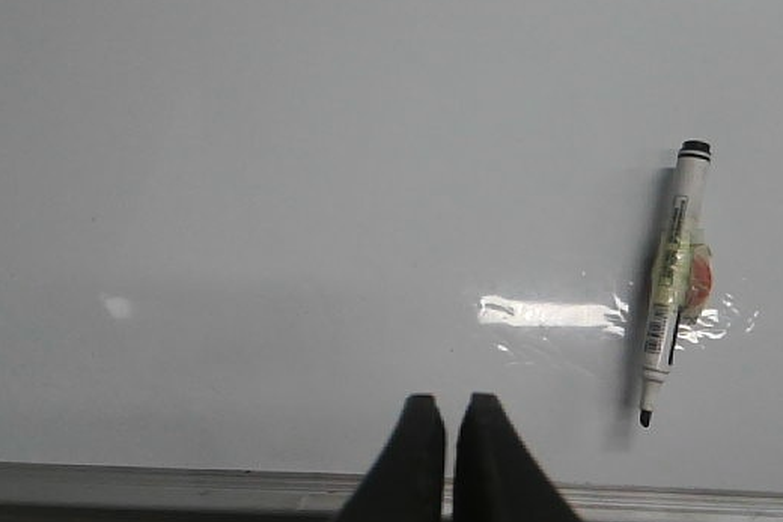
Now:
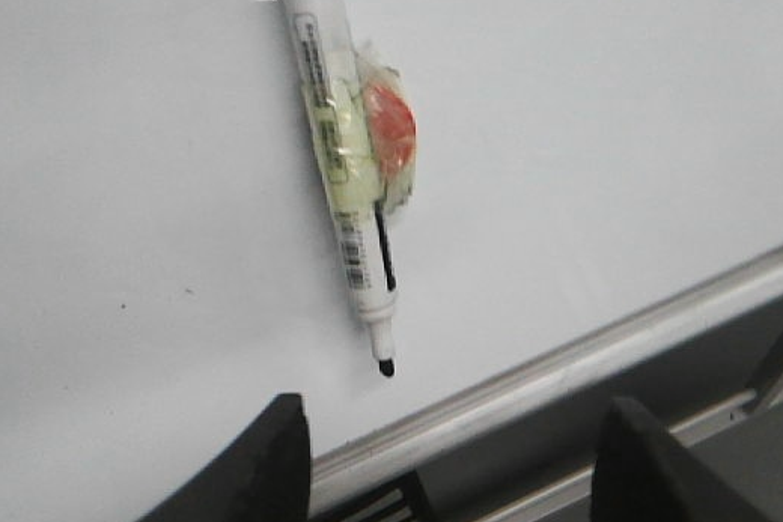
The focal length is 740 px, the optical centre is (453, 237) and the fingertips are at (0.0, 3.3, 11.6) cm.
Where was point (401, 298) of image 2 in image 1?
[671, 382]
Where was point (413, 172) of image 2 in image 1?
[703, 308]
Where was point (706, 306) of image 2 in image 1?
out of view
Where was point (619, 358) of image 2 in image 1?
out of view
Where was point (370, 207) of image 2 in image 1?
[676, 307]
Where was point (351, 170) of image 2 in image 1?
[675, 280]
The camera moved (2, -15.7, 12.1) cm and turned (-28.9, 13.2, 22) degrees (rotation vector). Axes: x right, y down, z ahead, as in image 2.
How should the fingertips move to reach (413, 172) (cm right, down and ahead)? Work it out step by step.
Same point in image 1: (703, 308)
Lens distortion: small
With the camera's turn undone = (703, 308) rotated by (28.9, -13.2, -22) degrees = (475, -145)
Shift in y = -145 − 172 = -317 px
Pixels from centre = -145 − 237 = -382 px
Depth = (focal length × move down − pixels from centre × move ahead) ÷ shift = (740 × (-15.7) − (-382) × 12.1) ÷ (-317) = (-11618 − (-4622.2)) ÷ (-317) = -6995.8 ÷ (-317) = 22.1 cm
Right of the camera = (x − centre x) × depth ÷ focal length = (413 − 453) × 22.1 ÷ 740 = -1.2 cm
Down from the camera = (y − centre y) × depth ÷ focal length = (172 − 237) × 22.1 ÷ 740 = -1.9 cm
From the fingertips = (right, down, depth) − fingertips = (-1.2, -1.9, 22.1) − (0.0, 3.3, 11.6) = (-1.2, -5.2, 10.5) cm
Would closing now pinch that exact spot? no
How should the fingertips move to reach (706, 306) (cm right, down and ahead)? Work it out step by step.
Same point in image 1: out of view, so can't triangulate
Estimated depth ≈ 28.3 cm
Right of the camera = (x − centre x) × depth ÷ focal length = (706 − 453) × 28.3 ÷ 740 = 9.7 cm
Down from the camera = (y − centre y) × depth ÷ focal length = (306 − 237) × 28.3 ÷ 740 = 2.6 cm
From the fingertips = (right, down, depth) − fingertips = (9.7, 2.6, 28.3) − (0.0, 3.3, 11.6) = (9.7, -0.7, 16.7) cm
Would closing now pinch that exact spot? no
